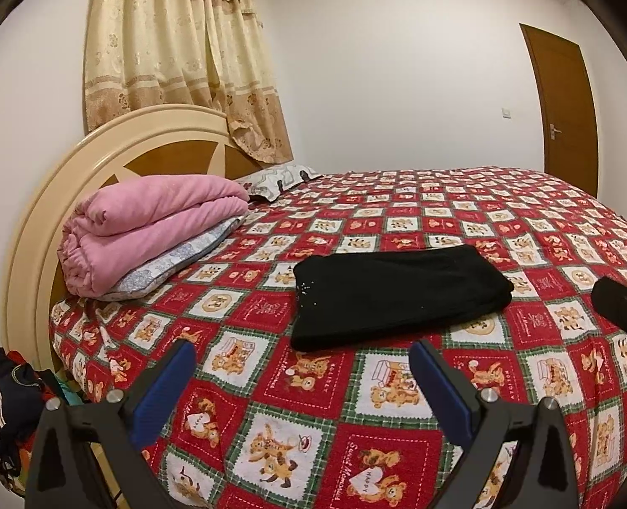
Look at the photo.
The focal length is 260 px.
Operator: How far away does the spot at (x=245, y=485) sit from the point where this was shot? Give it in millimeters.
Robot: 153 mm
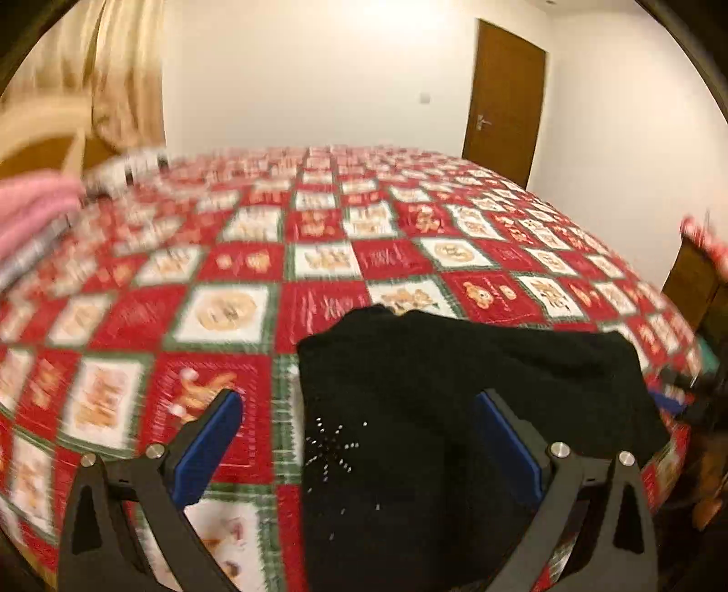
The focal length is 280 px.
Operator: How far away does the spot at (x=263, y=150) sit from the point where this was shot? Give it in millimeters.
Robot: 1128 mm
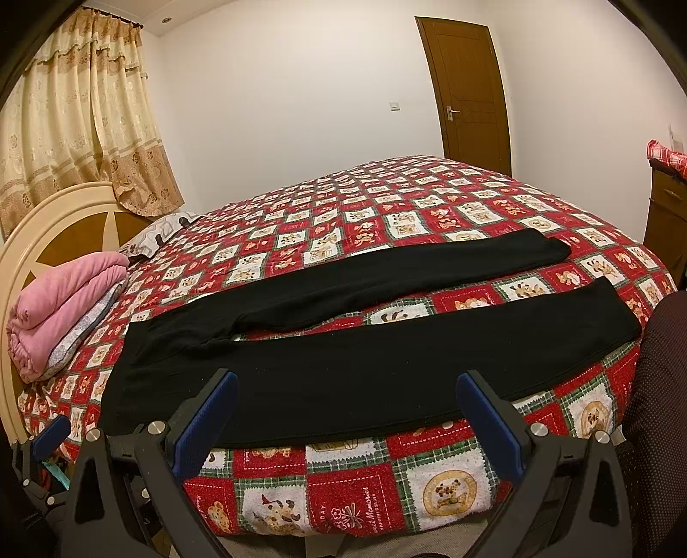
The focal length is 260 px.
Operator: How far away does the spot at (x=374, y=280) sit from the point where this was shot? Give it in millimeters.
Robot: 387 mm
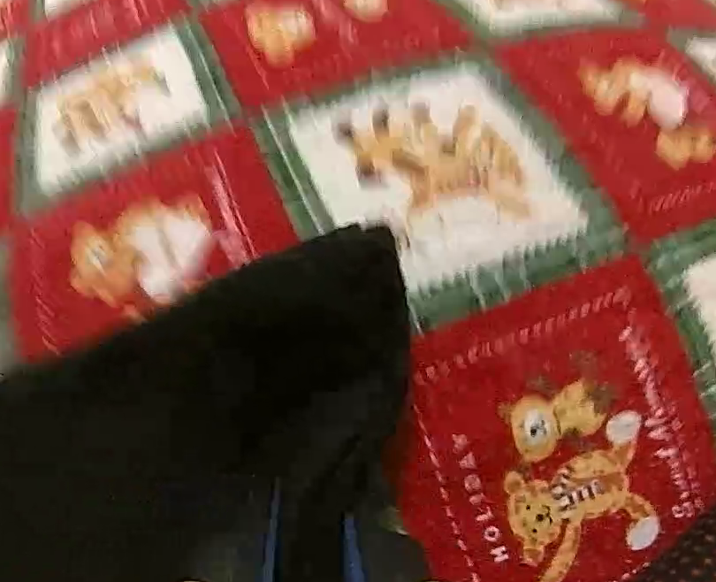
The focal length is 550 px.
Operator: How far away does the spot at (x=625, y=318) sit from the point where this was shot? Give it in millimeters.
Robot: 144 mm
